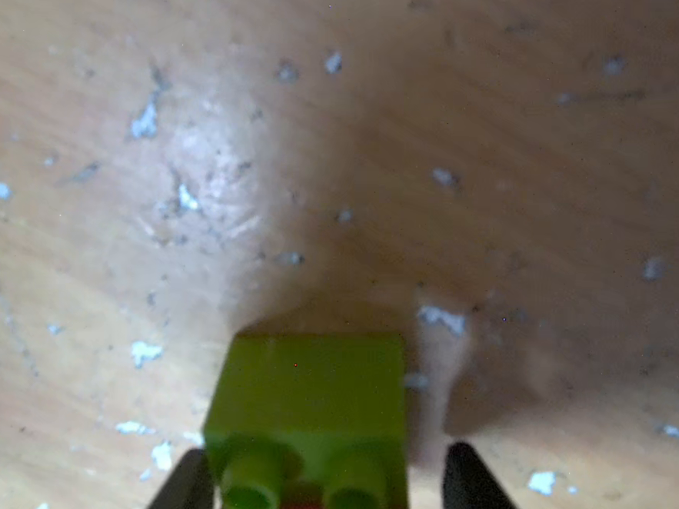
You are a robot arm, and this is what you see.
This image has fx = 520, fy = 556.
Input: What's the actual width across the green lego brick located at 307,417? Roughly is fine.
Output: 0.03 metres, roughly.
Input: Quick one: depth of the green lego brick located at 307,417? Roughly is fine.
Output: About 0.08 metres.
